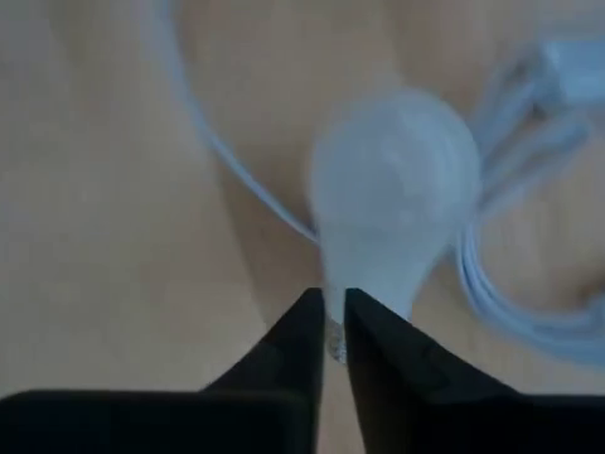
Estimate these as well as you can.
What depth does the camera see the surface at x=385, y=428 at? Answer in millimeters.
68 mm.
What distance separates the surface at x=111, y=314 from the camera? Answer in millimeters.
173 mm.
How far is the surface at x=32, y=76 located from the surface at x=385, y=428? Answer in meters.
0.179 m.
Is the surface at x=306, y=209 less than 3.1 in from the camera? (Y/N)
N.
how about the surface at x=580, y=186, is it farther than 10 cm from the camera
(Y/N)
Y.
